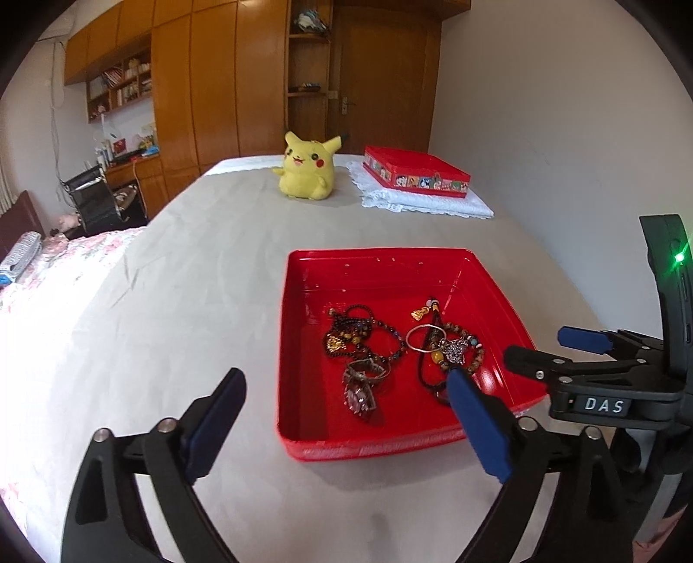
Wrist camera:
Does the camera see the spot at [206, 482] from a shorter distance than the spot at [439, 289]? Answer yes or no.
yes

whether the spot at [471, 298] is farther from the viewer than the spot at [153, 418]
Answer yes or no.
yes

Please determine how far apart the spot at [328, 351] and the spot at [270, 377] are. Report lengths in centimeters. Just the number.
7.1

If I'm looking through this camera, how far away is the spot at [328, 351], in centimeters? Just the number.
29.2

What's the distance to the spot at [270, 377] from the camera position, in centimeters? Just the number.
26.4

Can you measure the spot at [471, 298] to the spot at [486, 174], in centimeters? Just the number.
154.1

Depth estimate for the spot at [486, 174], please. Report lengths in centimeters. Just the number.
144.4

